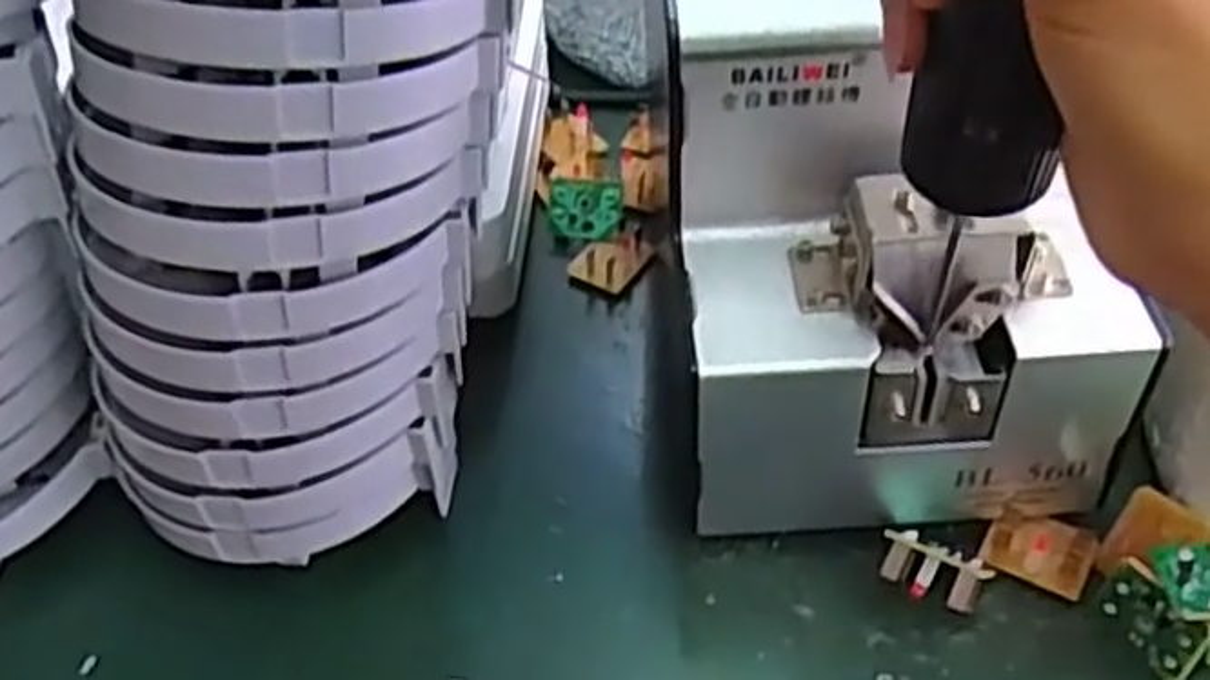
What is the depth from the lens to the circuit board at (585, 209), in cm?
46.7
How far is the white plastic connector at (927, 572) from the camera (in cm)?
34.5
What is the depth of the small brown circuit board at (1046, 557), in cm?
35.2
